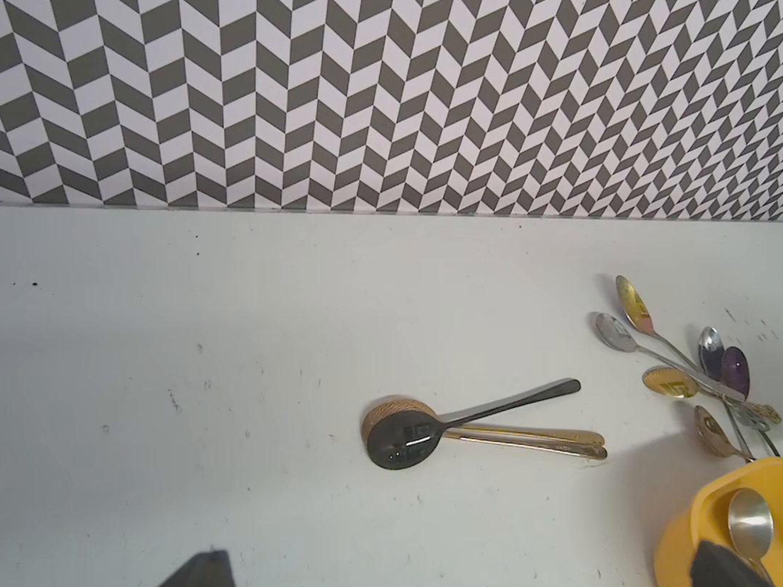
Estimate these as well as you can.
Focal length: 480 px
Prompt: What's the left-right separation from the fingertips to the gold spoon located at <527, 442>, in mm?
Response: right 81 mm

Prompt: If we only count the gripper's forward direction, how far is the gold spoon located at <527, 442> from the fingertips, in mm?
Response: 243 mm

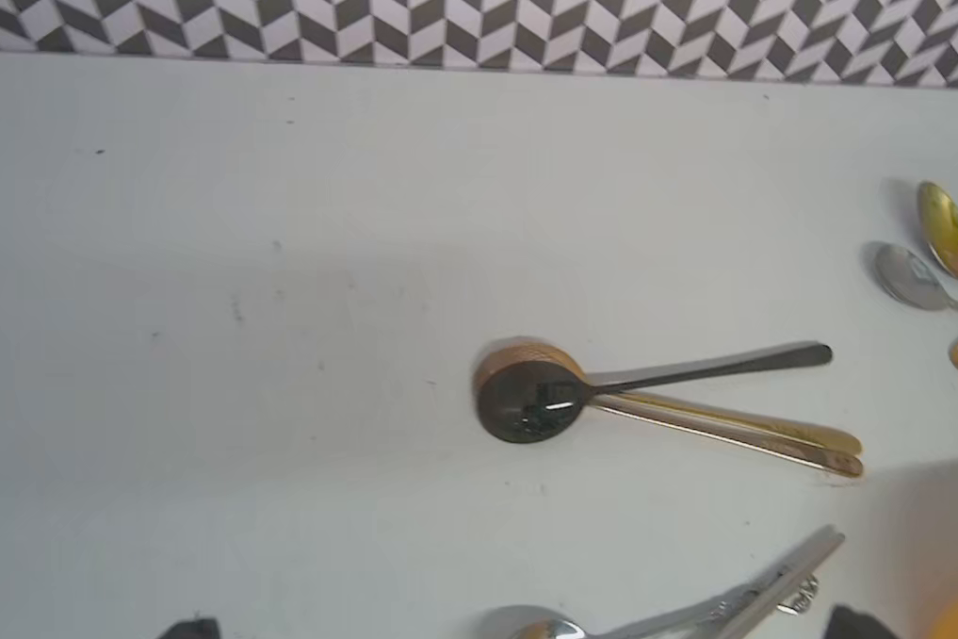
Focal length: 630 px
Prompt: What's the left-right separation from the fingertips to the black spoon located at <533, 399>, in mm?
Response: right 26 mm

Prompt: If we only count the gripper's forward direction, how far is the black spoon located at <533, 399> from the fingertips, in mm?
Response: 200 mm

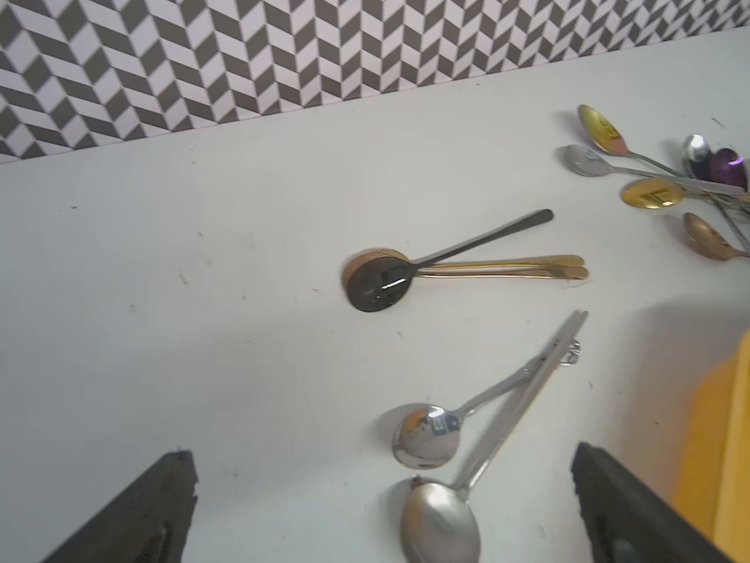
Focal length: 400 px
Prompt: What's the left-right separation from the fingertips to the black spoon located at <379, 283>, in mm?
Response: right 17 mm

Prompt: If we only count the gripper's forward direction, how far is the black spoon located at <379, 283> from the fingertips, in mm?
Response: 207 mm

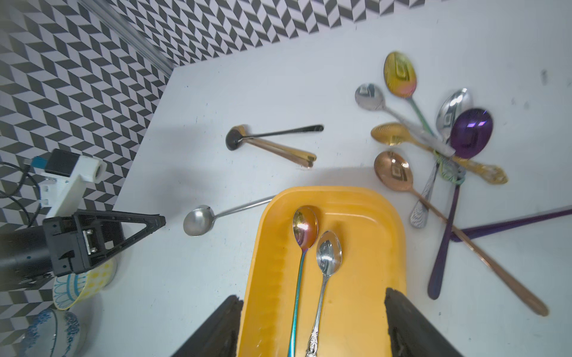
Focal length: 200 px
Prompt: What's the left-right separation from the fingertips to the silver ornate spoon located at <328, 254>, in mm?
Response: right 32 mm

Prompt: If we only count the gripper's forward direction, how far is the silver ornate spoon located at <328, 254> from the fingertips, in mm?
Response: 120 mm

